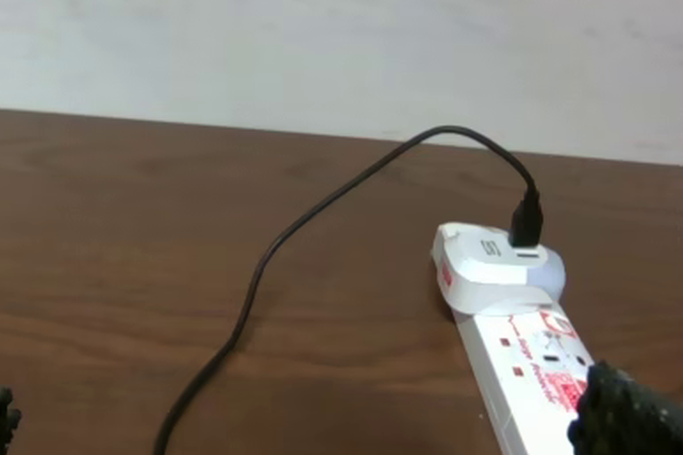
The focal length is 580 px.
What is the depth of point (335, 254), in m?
0.425
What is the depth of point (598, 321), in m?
0.383
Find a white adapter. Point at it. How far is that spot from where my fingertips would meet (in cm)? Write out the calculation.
Where the fingertips would meet: at (276, 430), depth ≈ 9.5 cm
White adapter: at (501, 282), depth ≈ 32.4 cm
Forward = object depth − fingertip depth = 32.4 − 9.5 = 22.9 cm
Right of the fingertips ≈ 12.7 cm
Down from the fingertips ≈ 0.1 cm
Total distance = √(forward² + right² + down²) = √(22.9² + 12.7² + 0.1²) = 26.2 cm
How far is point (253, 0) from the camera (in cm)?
55.0
